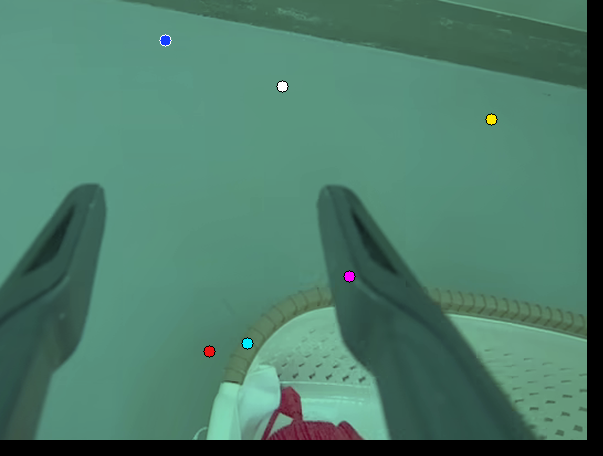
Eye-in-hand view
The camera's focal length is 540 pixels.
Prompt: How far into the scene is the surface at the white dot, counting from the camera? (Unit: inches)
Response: About 20.7 in from the camera.

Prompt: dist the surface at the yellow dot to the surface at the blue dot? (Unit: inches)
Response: Close to 13.3 in.

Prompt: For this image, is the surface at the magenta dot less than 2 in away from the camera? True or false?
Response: False.

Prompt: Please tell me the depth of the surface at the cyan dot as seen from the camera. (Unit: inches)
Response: Somewhere near 10.4 in.

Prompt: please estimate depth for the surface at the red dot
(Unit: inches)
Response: Maybe 15.7 in.

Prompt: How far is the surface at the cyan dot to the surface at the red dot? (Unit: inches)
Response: Around 5.7 in, point to point.

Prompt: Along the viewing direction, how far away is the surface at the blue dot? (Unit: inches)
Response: The camera is 20.1 in from the surface at the blue dot.

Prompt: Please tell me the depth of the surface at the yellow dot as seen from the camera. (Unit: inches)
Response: 23.0 in.

